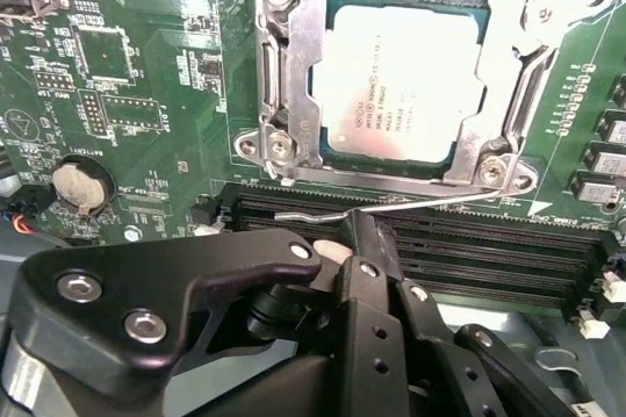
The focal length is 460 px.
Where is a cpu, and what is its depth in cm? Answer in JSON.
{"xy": [398, 96], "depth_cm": 13.6}
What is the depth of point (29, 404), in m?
0.070
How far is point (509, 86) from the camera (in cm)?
13.2
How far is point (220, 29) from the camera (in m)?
0.137
